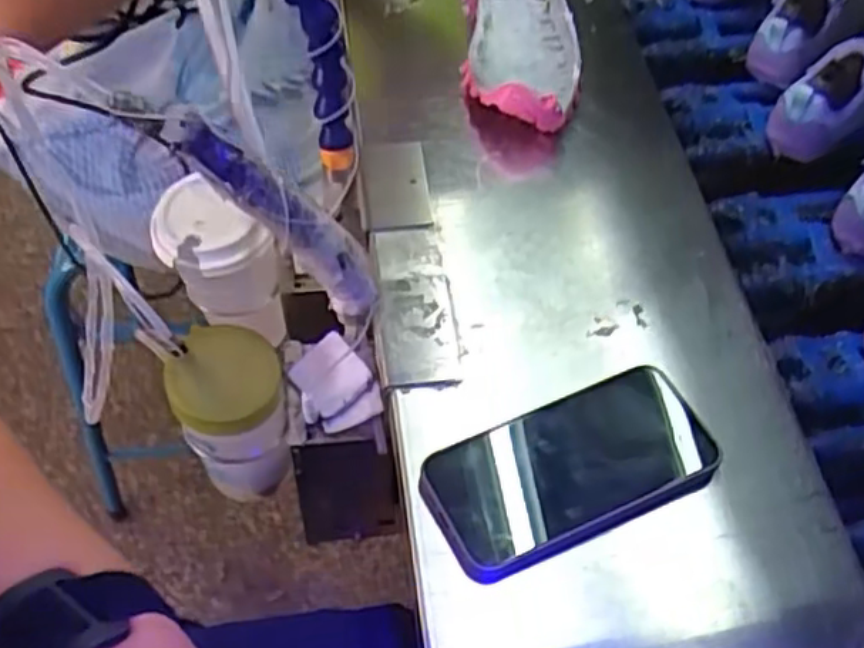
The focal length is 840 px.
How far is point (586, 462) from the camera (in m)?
0.47
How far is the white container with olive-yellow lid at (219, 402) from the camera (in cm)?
59.3
